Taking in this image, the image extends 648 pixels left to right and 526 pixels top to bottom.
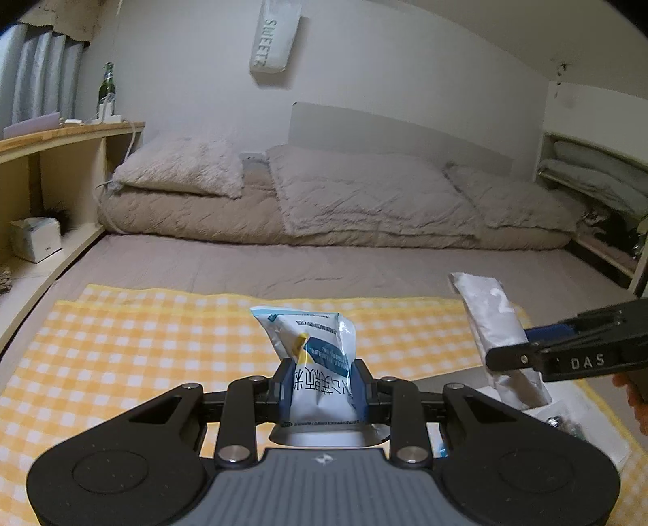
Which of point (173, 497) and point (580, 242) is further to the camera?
point (580, 242)

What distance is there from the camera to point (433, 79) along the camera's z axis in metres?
0.992

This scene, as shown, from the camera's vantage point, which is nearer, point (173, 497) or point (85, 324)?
point (173, 497)

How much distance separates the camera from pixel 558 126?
1.097 meters

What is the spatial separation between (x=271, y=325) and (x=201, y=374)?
0.905ft

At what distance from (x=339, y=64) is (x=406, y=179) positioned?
1.743ft

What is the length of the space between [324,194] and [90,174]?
0.687m

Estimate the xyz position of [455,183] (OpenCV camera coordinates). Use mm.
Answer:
(572, -492, 1168)

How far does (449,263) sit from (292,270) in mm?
478

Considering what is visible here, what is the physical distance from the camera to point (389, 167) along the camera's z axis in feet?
3.253

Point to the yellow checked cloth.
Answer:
[141,335]

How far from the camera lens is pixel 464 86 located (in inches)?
40.36

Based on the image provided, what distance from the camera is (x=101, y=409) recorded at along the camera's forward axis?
273mm

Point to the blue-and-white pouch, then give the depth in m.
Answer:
[320,351], 0.147 m

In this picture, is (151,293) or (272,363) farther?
(151,293)

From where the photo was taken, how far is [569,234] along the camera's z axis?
113.0 cm

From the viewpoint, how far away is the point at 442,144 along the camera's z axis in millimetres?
1167

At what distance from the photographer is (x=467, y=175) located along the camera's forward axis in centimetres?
114.7

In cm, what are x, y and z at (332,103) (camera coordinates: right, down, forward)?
(3.4, -73.6, 99.2)
